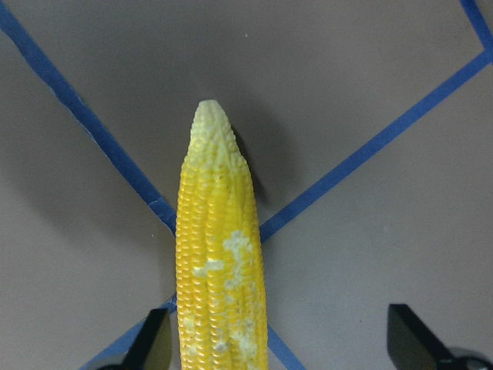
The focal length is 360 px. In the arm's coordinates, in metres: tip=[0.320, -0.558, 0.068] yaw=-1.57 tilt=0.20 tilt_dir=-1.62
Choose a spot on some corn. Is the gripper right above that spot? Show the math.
Corn: pixel (219, 270)
Spot straight below the gripper: (260, 287)
Error right in the image ≈ -0.023 m
Error up in the image ≈ 0.013 m
Image right, in the arm's axes = (cos(yaw), sin(yaw)) = (cos(-1.57), sin(-1.57)) = (0.001, -1.000)
Image up, in the arm's axes = (-sin(yaw), cos(yaw)) = (1.000, 0.001)
Move = error right * image right + error up * image up = -0.023 * (0.001, -1.000) + 0.013 * (1.000, 0.001) = (0.013, 0.023) m
Target = tip + move = (0.320, -0.558) + (0.013, 0.023) = (0.333, -0.535) m
Length of the move = sqrt(0.013^2 + 0.023^2) = 0.026 m
Lined up (within 0.02 m)? 0.026 >= 0.02, so no
